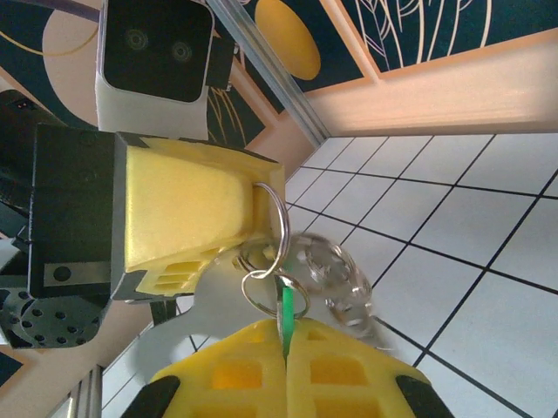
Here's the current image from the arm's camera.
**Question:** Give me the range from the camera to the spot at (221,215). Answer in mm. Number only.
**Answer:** 84

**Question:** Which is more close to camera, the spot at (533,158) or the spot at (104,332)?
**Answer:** spot at (533,158)

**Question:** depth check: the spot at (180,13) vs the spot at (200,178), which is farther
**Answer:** spot at (180,13)

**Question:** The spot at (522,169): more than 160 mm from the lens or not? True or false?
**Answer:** True

